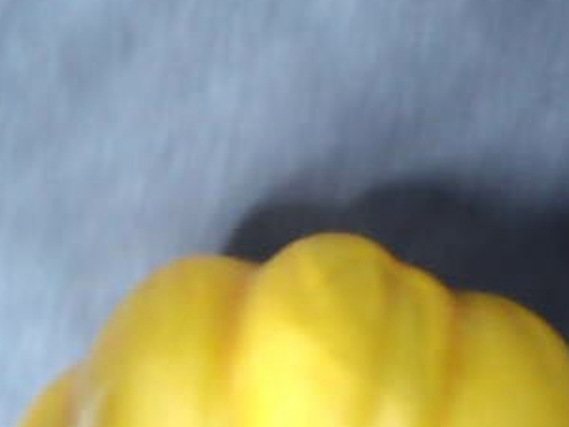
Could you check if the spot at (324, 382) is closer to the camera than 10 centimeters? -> yes
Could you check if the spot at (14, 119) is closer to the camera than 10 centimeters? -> no
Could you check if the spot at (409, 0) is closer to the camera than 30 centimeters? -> yes
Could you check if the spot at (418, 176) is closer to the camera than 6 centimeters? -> no
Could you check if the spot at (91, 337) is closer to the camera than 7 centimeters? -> no
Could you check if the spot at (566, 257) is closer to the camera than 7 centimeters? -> no
